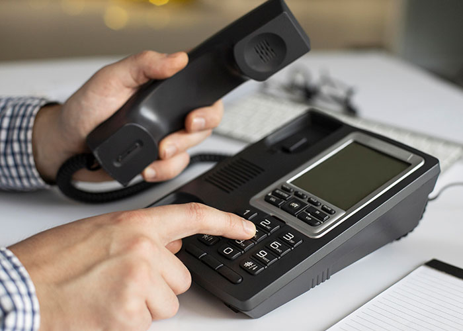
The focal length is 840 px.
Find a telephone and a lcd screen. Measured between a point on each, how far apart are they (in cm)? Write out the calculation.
Telephone: pixel (304, 209), depth ≈ 58.7 cm
Lcd screen: pixel (350, 175), depth ≈ 61.5 cm
Offset across the image ≈ 4.3 cm
Depth offset = 61.5 - 58.7 = 2.8 cm
Distance = √(offset across the image² + depth offset²) = √(4.3² + 2.8²) = 5.1 cm
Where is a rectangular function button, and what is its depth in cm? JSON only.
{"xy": [294, 206], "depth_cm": 59.1}
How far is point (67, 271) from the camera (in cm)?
52.8
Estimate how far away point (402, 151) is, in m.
0.616
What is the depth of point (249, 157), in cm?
65.8
